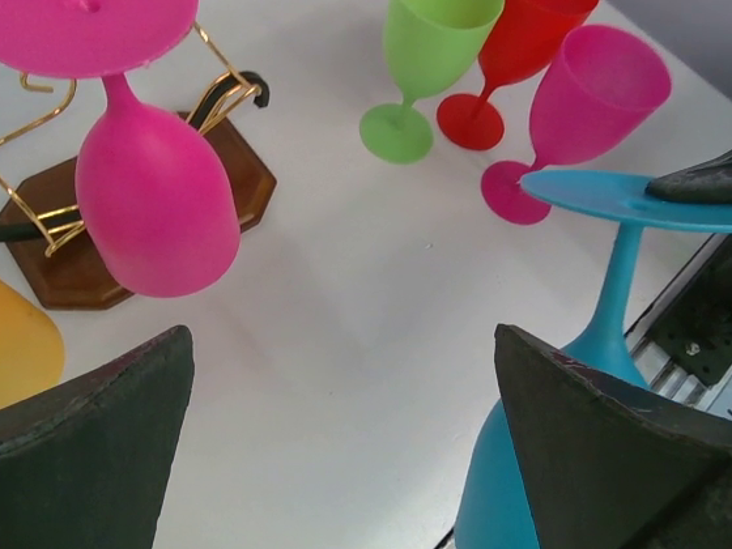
The distance from the camera to pixel x=711, y=188 comes out to seventeen centimetres.
The camera depth at pixel x=386, y=45 is forty centimetres.
The distance separating pixel x=276, y=310 and pixel x=357, y=493 is roughly sixteen centimetres.
The distance separating pixel x=386, y=45 and pixel x=358, y=459 is roughly thirty-two centimetres.
Pixel x=13, y=250 is at a depth of thirty-nine centimetres.
From where the picture was taken, pixel x=358, y=459 is about thirty-nine centimetres away.
Of pixel x=601, y=119 and pixel x=276, y=310, the more distant from the viewpoint is pixel x=276, y=310.
